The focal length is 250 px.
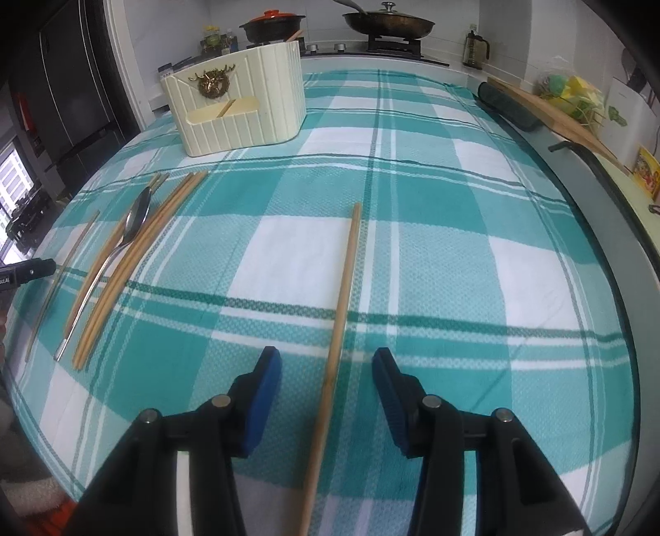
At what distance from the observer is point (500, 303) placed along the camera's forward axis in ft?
0.440

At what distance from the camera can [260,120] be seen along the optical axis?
9.28 inches

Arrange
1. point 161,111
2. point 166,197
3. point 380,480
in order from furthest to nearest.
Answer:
point 161,111, point 166,197, point 380,480

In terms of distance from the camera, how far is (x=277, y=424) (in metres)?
0.110

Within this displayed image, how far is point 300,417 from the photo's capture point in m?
0.112

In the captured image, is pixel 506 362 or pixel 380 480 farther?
pixel 506 362

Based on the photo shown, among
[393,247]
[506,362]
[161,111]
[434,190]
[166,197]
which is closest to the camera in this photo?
[506,362]

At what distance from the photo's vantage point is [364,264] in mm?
158

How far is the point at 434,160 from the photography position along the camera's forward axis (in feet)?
0.742

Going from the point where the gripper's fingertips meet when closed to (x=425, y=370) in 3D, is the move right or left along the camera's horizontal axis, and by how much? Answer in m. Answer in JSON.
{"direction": "right", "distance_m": 0.050}

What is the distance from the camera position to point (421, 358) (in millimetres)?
123

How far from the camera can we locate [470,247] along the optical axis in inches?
6.31

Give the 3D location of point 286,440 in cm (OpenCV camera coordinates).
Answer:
(-1.9, 7.5, 10.5)

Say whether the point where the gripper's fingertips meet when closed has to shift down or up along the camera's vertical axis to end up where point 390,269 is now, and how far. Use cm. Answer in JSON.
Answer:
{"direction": "up", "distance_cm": 4.7}

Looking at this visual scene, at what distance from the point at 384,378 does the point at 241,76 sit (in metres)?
0.294

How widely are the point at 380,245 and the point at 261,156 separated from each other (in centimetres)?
18.2

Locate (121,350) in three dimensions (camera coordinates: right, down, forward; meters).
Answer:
(-0.144, 0.046, 0.132)

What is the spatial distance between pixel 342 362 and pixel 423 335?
4.6cm

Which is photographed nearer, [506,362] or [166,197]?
[506,362]

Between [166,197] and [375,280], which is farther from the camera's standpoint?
[166,197]

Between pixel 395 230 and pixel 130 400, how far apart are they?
21.5 centimetres

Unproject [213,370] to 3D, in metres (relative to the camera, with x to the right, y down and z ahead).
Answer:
(-0.063, 0.047, 0.126)

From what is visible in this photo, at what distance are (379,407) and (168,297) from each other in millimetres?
152

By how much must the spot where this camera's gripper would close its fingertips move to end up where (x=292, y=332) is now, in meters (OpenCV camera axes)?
(-0.019, -0.010, 0.008)

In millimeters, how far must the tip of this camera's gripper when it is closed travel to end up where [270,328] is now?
36

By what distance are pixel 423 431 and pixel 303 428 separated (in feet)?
0.204

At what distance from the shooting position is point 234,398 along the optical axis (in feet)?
0.258
